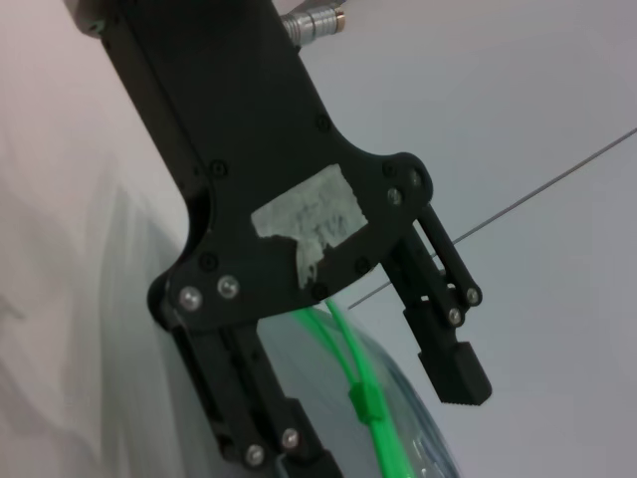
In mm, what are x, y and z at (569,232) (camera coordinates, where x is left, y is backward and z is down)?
(-210, -523, -7)

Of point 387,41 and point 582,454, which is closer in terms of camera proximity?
point 582,454

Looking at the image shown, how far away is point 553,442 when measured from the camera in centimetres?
47.7

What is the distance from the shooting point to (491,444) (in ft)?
1.625

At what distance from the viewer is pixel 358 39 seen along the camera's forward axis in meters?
0.704

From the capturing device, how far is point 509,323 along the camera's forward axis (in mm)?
520

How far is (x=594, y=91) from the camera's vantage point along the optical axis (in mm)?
557

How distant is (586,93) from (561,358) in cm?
24.5

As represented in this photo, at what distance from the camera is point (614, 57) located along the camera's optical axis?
563 millimetres

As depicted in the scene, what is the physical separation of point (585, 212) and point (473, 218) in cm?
9.5

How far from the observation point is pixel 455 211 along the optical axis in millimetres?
570

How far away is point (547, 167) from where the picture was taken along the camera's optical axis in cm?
54.9

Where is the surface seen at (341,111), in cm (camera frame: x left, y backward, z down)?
(-1.9, -67.7, -14.5)

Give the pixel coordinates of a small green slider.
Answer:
(367, 404)

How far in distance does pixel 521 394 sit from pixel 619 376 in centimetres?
7.6

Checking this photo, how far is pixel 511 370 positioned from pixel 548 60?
302mm
